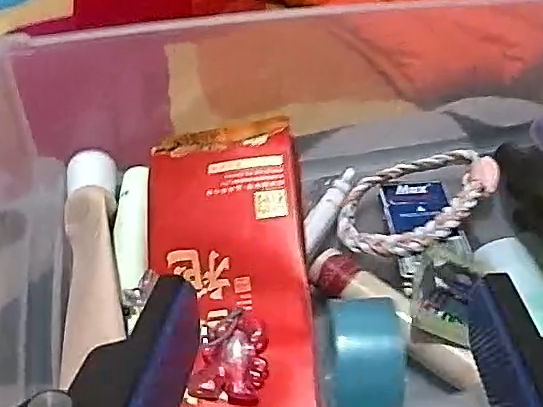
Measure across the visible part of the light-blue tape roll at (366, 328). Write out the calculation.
True span ≈ 2.0 cm
Edges: (331, 359), (405, 358)
Span in the image = sqrt((405 - 331)^2 + (359 - 358)^2) = 74 px
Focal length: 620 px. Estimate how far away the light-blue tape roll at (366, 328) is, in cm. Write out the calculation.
Distance = focal length * true span / span in the image = 620 * 2.0 / 74 = 16.8 cm
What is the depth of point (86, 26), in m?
0.43
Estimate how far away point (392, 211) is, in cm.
23.7
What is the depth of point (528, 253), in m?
0.21
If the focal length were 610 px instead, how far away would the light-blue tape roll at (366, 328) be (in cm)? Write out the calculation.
Distance = focal length * true span / span in the image = 610 * 2.0 / 74 = 16.5 cm
